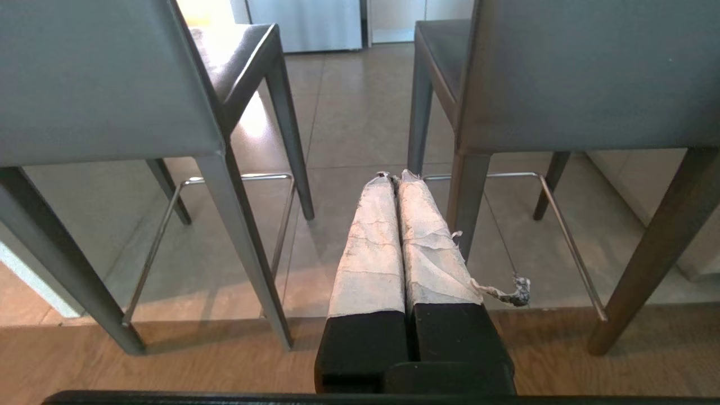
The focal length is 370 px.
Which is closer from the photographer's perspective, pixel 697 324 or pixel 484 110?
pixel 484 110

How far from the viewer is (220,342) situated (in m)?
0.847

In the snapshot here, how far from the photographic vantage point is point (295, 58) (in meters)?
2.091

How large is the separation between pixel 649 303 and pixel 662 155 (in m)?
0.367

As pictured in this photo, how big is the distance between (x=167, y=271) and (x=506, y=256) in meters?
0.931

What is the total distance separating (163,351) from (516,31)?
0.929m

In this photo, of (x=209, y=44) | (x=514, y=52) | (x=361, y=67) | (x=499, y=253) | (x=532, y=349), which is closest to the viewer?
(x=514, y=52)

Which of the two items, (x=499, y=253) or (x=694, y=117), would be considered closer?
(x=694, y=117)

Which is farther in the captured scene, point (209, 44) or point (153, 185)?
point (153, 185)

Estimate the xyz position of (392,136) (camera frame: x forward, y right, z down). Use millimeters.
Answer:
(1470, 122, -283)

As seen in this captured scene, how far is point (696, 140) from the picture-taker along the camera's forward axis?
0.444 meters

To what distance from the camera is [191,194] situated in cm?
123.4

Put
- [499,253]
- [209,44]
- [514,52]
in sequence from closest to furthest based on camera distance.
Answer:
[514,52]
[209,44]
[499,253]

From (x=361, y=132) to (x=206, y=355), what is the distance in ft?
3.278

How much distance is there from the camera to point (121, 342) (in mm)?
782

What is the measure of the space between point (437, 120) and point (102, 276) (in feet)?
4.273

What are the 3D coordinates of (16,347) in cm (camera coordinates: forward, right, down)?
(85.6, -82.2, 33.5)

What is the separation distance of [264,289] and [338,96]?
1270 mm

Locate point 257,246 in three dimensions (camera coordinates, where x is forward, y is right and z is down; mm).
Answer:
(607, -174, 65)

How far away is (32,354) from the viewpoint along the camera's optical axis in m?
0.842

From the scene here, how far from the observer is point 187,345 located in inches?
33.29

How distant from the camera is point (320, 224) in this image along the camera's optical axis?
112.3cm

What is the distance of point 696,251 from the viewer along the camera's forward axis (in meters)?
0.827
